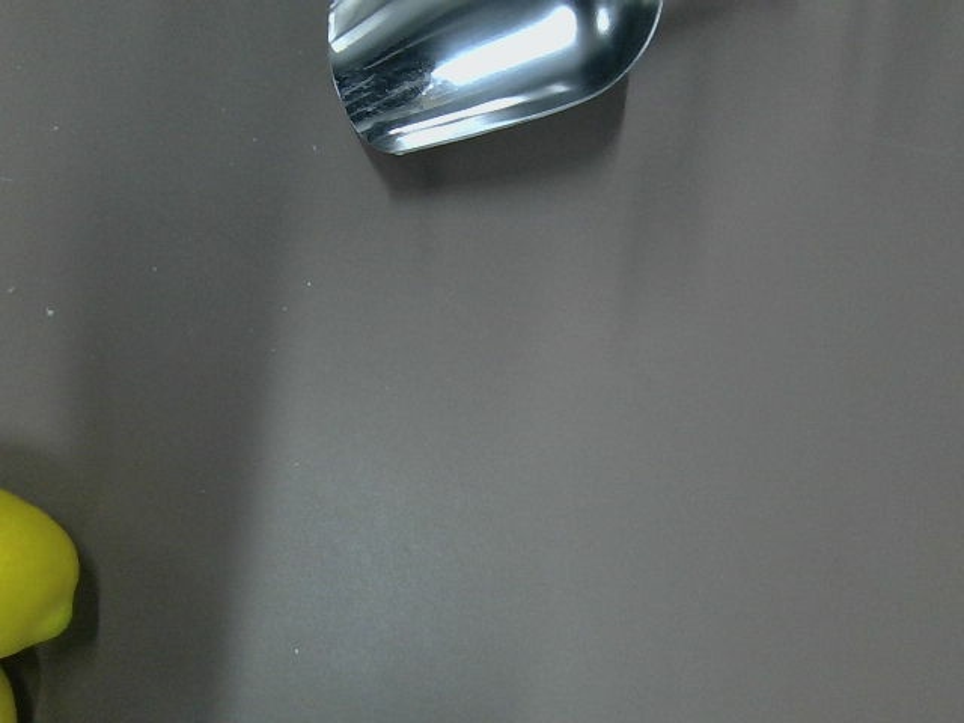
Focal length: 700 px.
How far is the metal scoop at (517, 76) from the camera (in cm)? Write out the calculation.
Real size ≈ 12.7 cm
Edge pixels: (333, 76), (621, 76)
Size in pixels = 621 − 333 = 288 px
Distance from the camera = focal length × real size / size in pixels = 700 × 12.7 / 288 = 30.9 cm
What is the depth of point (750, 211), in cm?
34.4
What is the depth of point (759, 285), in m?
0.348
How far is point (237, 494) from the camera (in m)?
0.337
